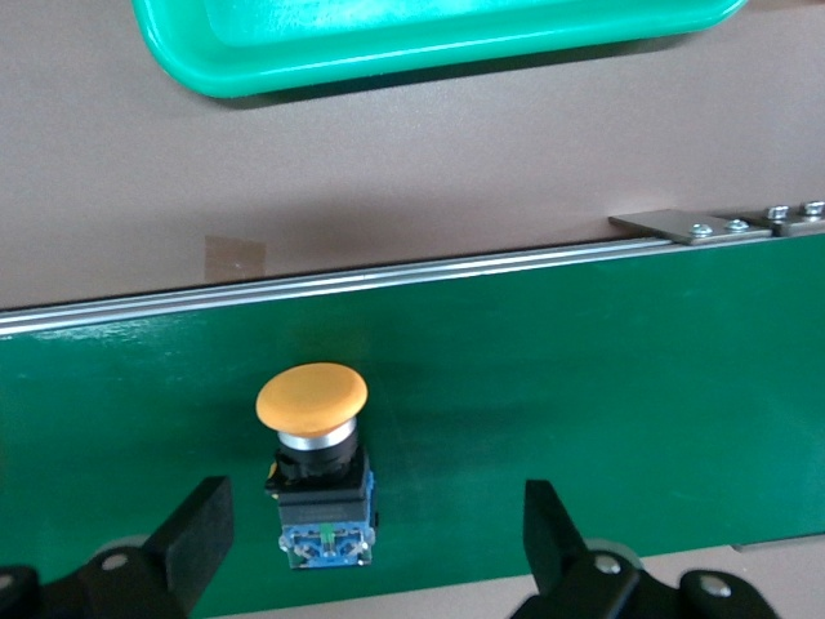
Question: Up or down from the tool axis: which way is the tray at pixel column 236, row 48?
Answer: Up

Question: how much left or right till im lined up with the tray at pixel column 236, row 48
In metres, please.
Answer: Left 0.066 m

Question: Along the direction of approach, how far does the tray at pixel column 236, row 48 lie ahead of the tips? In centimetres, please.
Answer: 7.0 cm

